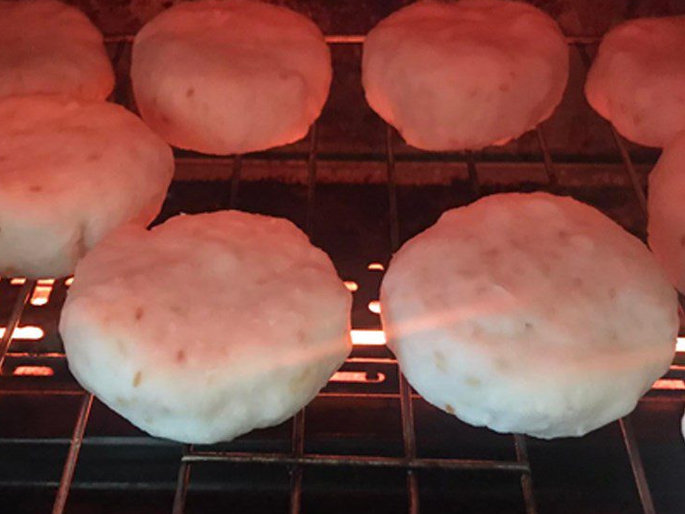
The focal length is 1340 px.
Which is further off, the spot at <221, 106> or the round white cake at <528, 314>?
It would be the spot at <221, 106>.
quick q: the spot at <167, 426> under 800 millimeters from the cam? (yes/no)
yes
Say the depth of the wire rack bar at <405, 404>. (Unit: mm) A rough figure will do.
Around 352 millimeters.
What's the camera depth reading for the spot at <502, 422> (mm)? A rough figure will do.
Close to 329 millimeters.
